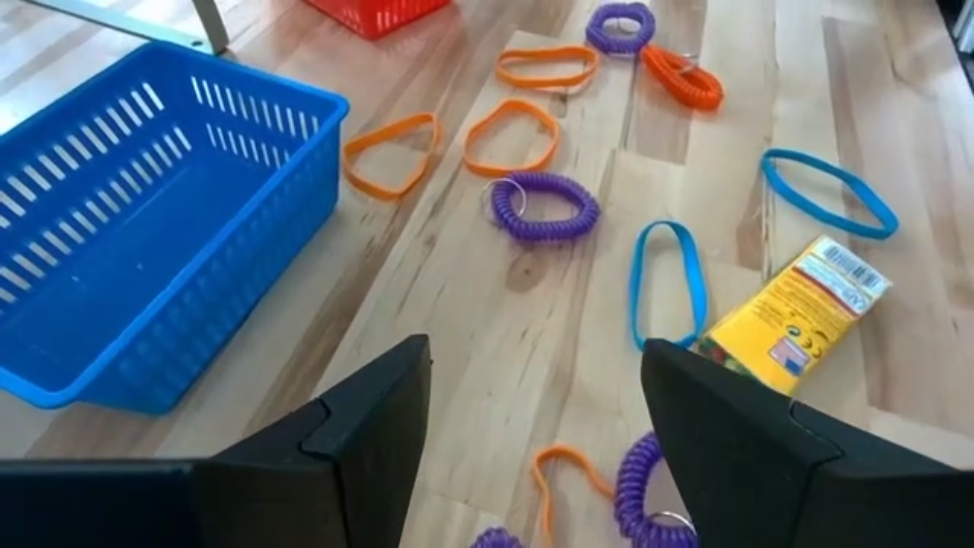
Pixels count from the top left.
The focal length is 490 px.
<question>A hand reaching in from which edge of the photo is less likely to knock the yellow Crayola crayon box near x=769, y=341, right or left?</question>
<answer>left</answer>
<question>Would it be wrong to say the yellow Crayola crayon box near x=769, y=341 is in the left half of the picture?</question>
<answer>yes</answer>
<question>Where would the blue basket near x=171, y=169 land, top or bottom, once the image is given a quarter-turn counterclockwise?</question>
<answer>bottom</answer>
